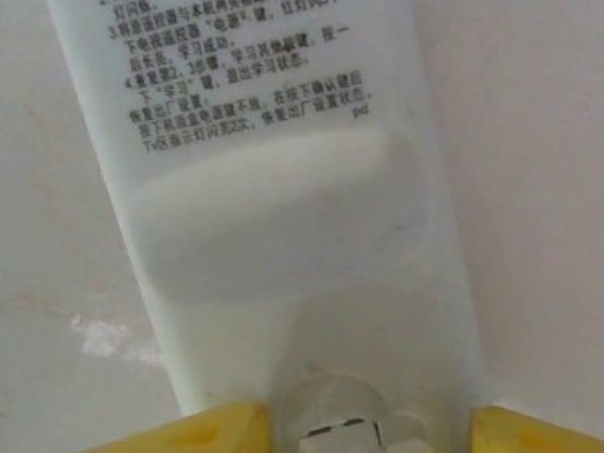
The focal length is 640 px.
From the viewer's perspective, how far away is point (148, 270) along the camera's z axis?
0.306 feet

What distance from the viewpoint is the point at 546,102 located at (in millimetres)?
100

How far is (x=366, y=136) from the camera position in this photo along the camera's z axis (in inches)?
3.34

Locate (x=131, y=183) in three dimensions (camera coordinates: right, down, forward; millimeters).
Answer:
(-23, -6, 90)

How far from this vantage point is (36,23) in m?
0.101

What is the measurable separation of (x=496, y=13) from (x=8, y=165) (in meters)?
0.082

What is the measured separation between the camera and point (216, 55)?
0.084m

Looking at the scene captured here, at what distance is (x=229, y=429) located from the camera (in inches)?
3.27

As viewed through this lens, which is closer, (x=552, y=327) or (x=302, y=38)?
(x=302, y=38)

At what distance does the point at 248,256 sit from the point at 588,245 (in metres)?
0.058

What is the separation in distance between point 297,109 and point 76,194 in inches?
1.73

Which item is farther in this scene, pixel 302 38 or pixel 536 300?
pixel 536 300

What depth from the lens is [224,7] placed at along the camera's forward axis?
0.271 ft

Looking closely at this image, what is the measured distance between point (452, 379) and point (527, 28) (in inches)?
2.20

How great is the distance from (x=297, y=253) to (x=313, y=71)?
25 millimetres

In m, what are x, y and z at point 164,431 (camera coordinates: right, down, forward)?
(-0.017, 0.026, 0.082)

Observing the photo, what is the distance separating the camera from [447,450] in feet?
0.315

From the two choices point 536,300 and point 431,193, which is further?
point 536,300

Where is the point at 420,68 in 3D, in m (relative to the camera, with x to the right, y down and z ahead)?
(0.016, -0.021, 0.083)

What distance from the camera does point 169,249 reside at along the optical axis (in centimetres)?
9.2

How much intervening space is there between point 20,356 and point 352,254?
6.4 centimetres
